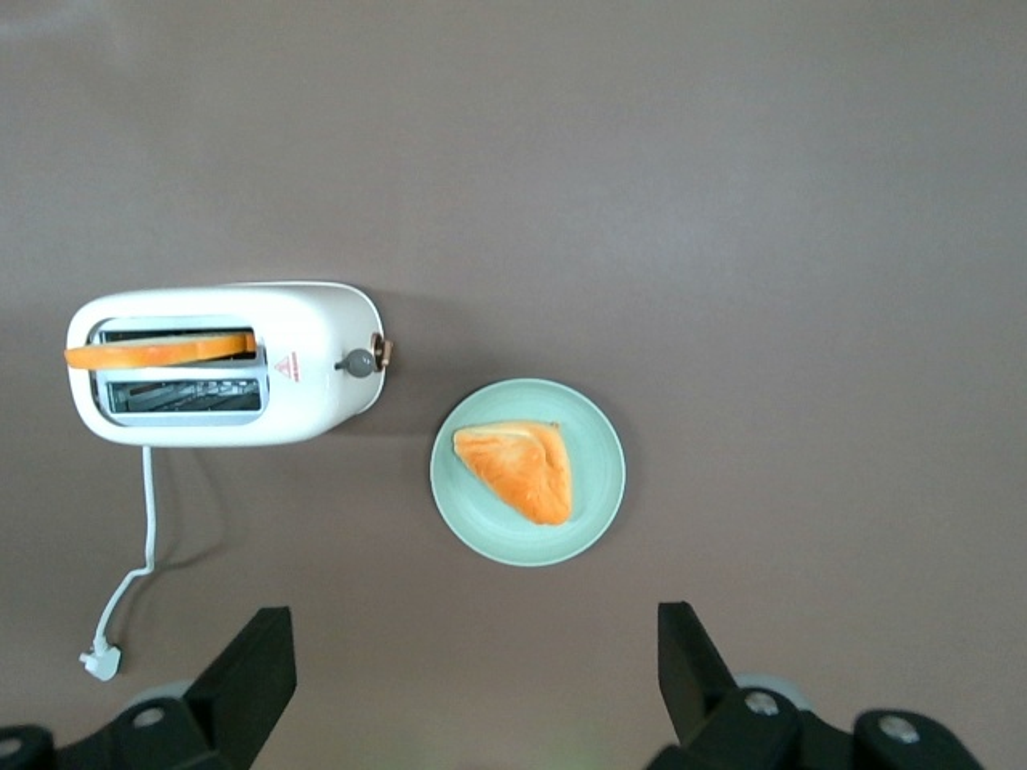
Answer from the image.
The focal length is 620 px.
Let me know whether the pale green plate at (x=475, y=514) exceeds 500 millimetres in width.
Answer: no
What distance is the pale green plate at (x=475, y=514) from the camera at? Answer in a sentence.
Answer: The depth is 658 millimetres.
